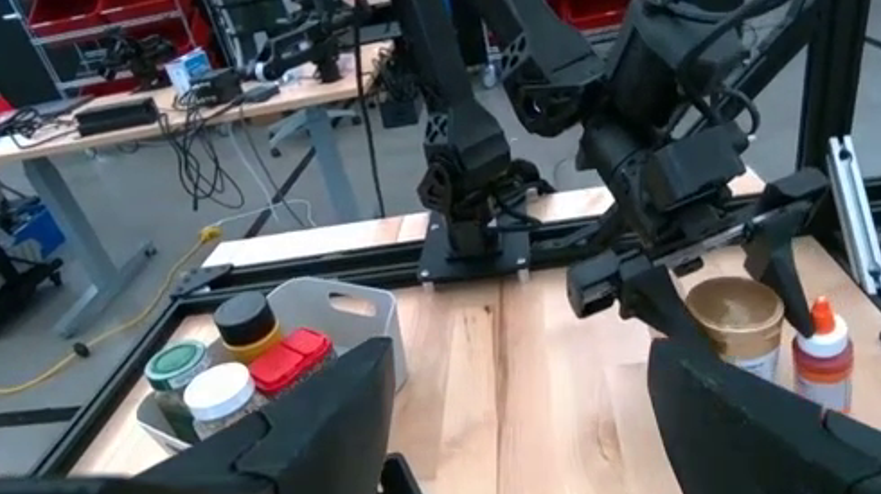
Measuring each object's horizontal distance from the right edge of the image, which is farther, the jar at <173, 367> or the orange-capped bottle at <824, 351>? -> the jar
If this photo were rotated 90 degrees clockwise, would the orange-capped bottle at <824, 351> be above or below the jar? -> below
Scanning the photo from its left edge to its right, does the centre come after or before the white lid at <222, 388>? -> after
Would cropping away the right half of this picture keep the white lid in view? -> yes
